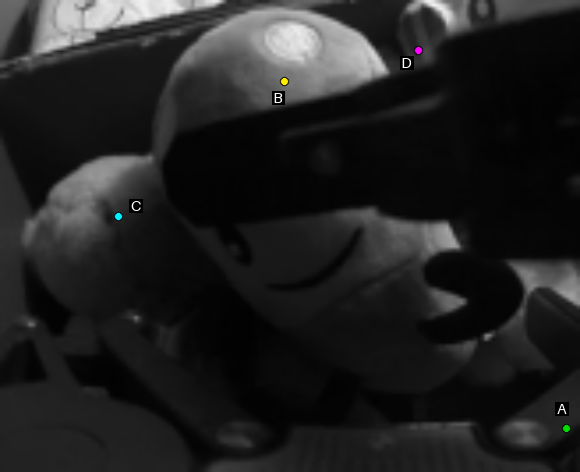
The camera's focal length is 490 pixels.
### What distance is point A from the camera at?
57 millimetres

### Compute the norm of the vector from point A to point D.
191 millimetres

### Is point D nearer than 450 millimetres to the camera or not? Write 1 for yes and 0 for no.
1

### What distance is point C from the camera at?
149 millimetres

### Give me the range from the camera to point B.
114 millimetres

